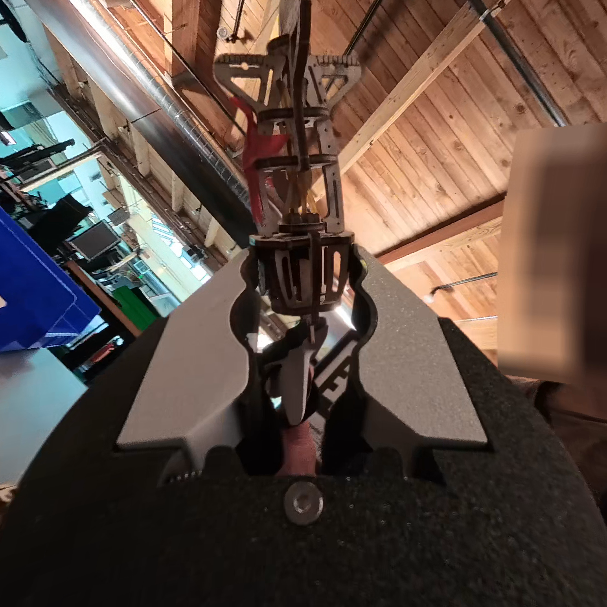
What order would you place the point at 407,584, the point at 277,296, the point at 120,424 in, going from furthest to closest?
1. the point at 277,296
2. the point at 120,424
3. the point at 407,584

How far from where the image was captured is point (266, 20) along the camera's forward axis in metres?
2.52

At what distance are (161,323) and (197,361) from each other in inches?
0.82

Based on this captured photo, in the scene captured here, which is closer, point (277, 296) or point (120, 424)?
point (120, 424)

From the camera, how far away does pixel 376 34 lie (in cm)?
239.9

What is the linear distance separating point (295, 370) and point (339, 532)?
0.544ft

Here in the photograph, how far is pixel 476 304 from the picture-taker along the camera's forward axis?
3.61 metres

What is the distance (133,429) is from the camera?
0.07 metres

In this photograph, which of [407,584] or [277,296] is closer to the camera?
[407,584]

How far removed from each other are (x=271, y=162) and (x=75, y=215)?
7.554 ft

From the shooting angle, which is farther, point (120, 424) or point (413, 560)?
point (120, 424)

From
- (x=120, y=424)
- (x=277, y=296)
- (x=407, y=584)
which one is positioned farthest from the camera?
(x=277, y=296)

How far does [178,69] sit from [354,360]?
5254 mm

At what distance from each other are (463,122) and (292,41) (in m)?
2.95

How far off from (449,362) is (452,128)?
10.000 feet

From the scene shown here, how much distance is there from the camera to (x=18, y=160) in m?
1.50

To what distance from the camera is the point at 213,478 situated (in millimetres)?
56

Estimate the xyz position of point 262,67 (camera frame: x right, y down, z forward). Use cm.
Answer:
(-1.6, -9.2, 11.7)

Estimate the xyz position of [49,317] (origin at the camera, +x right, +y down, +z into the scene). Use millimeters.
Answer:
(-309, 15, 393)

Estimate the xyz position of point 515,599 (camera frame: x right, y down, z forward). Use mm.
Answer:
(27, 38, 43)

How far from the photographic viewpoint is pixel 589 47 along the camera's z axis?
5.549 ft

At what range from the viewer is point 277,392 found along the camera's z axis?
0.769 ft

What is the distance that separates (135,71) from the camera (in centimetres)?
375.5
